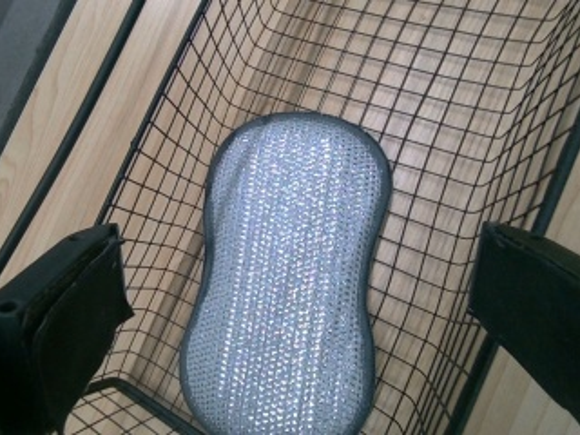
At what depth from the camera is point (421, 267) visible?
0.672 ft

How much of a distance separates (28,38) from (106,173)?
119.4cm

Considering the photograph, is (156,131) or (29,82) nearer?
(156,131)

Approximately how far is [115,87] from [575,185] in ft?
0.91

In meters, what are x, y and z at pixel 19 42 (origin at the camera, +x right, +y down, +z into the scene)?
(-0.824, -0.534, 1.117)

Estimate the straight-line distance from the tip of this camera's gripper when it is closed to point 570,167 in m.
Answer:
0.09

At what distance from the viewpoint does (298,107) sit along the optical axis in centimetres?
23.5

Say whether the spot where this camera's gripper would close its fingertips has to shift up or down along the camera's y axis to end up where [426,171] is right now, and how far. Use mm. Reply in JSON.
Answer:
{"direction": "up", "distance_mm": 32}

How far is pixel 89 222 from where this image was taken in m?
0.26

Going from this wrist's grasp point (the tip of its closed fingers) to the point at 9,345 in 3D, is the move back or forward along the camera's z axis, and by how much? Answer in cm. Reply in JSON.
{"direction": "back", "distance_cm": 6.0}

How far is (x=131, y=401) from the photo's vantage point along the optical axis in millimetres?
227

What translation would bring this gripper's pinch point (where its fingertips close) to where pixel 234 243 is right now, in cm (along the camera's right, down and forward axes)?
(-2.9, 0.6, 9.4)

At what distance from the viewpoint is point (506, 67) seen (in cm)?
21.2

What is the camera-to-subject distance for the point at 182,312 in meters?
0.23

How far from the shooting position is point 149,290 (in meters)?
0.24

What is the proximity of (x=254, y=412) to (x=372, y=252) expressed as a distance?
3.82 inches

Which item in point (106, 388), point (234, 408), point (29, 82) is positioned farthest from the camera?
point (29, 82)

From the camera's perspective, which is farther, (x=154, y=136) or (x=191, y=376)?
(x=154, y=136)

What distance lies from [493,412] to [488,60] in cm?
17.3

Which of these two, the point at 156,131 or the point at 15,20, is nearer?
the point at 156,131

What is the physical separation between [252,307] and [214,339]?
0.03 metres

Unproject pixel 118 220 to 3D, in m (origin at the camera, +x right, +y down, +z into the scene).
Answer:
(-0.114, 0.002, 0.252)

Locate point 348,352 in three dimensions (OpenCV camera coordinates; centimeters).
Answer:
(2.7, 6.4, 19.1)

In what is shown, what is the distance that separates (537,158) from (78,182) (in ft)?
0.90

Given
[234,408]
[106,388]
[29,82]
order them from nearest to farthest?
[234,408] → [106,388] → [29,82]

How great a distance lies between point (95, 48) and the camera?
11.01 inches

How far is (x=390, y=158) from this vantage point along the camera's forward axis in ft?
0.71
